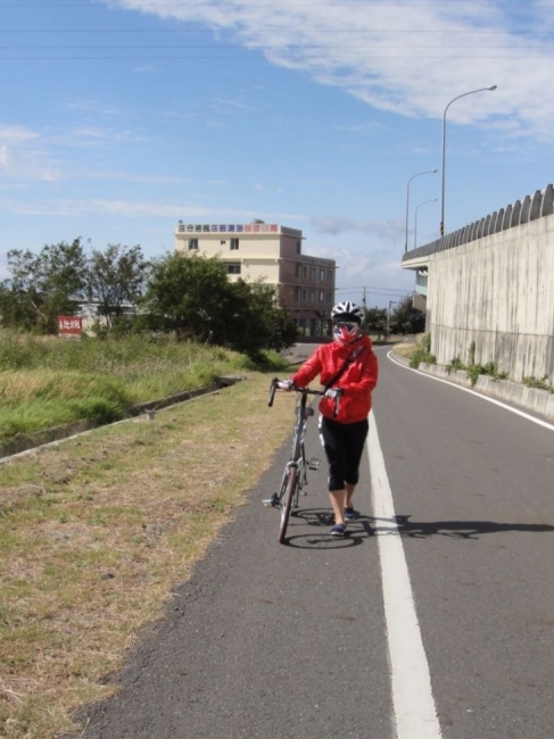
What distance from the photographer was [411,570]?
21.6 feet

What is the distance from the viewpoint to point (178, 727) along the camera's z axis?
400 cm

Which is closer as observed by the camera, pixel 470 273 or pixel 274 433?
pixel 274 433

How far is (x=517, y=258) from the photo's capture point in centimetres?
2811

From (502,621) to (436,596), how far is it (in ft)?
1.86

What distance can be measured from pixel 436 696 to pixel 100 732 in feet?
5.13

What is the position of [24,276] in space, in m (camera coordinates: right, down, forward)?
(-19.07, -6.99, 70.84)

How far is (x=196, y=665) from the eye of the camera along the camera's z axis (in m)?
4.70

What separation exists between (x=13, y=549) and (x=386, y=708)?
11.9ft

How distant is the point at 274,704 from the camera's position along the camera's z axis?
13.9ft

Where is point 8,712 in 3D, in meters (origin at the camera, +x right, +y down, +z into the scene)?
(-1.19, 1.51, 4.07)

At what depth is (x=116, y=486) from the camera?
31.7 feet

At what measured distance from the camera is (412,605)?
18.8 ft

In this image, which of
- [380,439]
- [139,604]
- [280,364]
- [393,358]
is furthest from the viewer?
[393,358]

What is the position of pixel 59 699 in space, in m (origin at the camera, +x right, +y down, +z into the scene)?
(-0.99, 1.51, 4.22)

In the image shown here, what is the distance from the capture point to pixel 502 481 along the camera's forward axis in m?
10.5

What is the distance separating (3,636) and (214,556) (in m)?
2.13

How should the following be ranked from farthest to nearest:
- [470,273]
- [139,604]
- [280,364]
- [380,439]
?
[280,364]
[470,273]
[380,439]
[139,604]

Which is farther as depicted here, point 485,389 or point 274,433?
point 485,389

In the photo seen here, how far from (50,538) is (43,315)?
185 ft

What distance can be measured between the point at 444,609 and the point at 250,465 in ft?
19.2

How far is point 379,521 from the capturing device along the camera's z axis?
26.9ft
